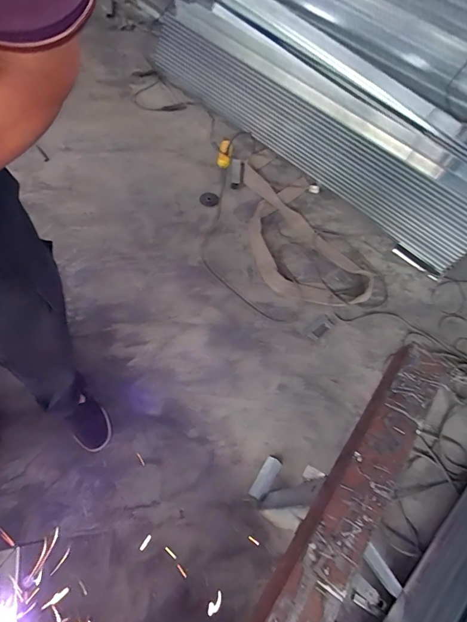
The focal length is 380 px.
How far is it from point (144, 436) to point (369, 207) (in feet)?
4.252

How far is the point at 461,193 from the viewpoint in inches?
54.67

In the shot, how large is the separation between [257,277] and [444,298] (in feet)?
2.507

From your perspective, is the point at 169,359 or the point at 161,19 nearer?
the point at 169,359

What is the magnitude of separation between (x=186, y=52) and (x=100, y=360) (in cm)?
181.8

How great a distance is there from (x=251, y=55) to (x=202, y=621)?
2128 millimetres

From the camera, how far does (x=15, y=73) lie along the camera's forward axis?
30.9cm

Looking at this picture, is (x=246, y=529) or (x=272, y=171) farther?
(x=272, y=171)

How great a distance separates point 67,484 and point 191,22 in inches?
90.58

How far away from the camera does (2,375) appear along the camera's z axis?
121.9 cm

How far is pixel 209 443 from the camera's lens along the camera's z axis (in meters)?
1.215

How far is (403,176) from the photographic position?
1.478m

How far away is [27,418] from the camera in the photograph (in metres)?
1.194

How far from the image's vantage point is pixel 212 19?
1.924 metres

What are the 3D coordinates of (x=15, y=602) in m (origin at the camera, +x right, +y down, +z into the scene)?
(-0.192, 0.256, 0.332)

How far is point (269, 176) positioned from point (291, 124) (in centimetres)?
28.8

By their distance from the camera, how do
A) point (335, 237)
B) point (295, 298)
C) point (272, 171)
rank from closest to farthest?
1. point (295, 298)
2. point (335, 237)
3. point (272, 171)

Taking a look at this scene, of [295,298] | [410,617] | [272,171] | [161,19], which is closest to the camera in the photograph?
[410,617]

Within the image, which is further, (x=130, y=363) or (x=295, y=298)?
(x=295, y=298)

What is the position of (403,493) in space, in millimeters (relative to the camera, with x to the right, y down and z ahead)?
(536, 575, 1191)

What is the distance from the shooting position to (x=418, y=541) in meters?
1.108

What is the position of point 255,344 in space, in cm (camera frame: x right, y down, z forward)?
(8.0, 12.1, 138.0)

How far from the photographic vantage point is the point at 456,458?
48.93 inches
